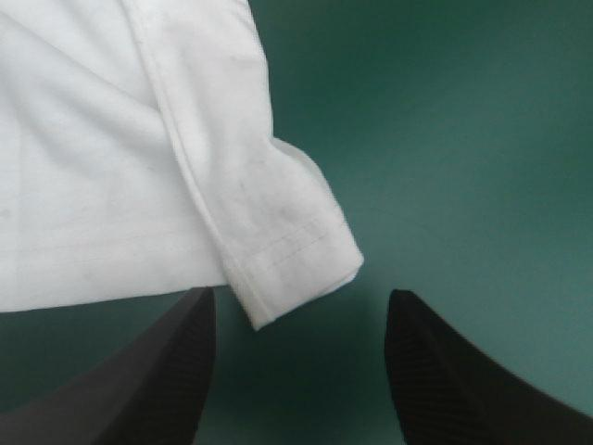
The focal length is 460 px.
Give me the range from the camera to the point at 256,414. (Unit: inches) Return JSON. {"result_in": 6.1}
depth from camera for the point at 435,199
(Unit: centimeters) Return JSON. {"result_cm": 17.6}
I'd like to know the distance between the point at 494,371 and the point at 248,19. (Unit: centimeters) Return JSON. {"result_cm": 16.1}
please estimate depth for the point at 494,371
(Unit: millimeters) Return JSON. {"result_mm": 82}
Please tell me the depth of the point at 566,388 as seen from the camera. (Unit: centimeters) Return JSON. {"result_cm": 15.9}
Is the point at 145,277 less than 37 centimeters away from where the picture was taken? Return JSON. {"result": true}
